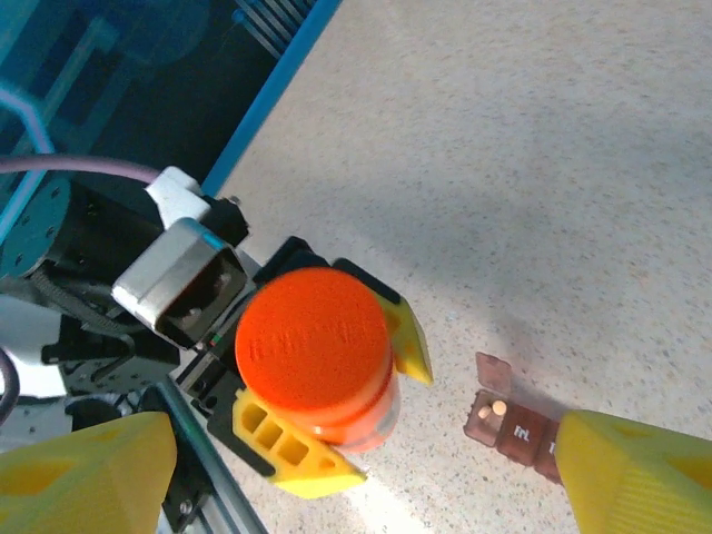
[request] If the photo is rotated 180 degrees, on which side of the small pale pill at pixel <500, 407> does the cap at pixel <315, 352> appear, left or right?
[reply] right
[request] Should a person facing the camera turn right to look at the small pale pill at pixel <500, 407>?
[reply] no
